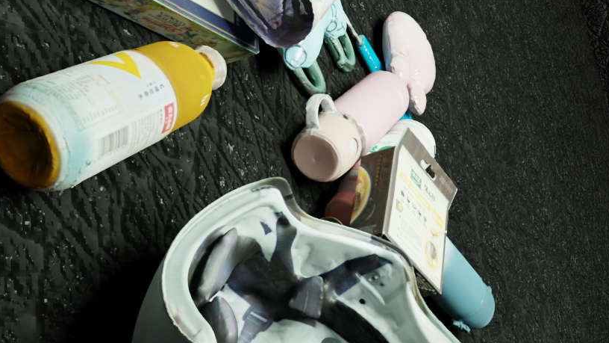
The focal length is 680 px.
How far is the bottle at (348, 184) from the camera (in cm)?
76.2
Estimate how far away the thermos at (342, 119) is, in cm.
73.6
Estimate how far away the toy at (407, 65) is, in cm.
92.7
